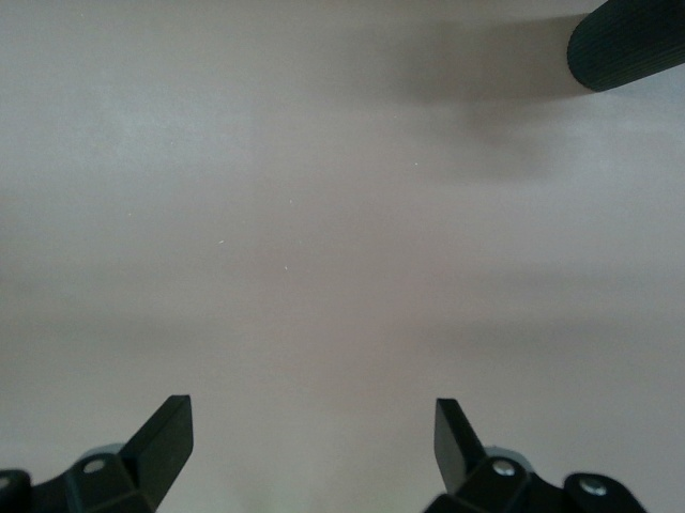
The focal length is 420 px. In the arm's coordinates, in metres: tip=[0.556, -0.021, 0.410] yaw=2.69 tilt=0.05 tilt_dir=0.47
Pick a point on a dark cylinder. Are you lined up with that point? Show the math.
Dark cylinder: at (632, 40)
Where the gripper would land: (342, 255)
Gap right in the image ≈ 0.280 m
Gap up in the image ≈ 0.225 m
Image right, in the arm's axes = (cos(yaw), sin(yaw)) = (cos(2.69), sin(2.69)) = (-0.900, 0.436)
Image up, in the arm's axes = (-sin(yaw), cos(yaw)) = (-0.436, -0.900)
Move = gap right × image right + gap up × image up = 0.280 × (-0.900, 0.436) + 0.225 × (-0.436, -0.900) = (-0.350, -0.080) m
Goal = tip + move = (0.556, -0.021) + (-0.350, -0.080) = (0.206, -0.101) m
Distance to move = √((-0.350)² + (-0.080)²) = 0.359 m
Lined up (within 0.02 m)? 0.359 ≥ 0.02, so no
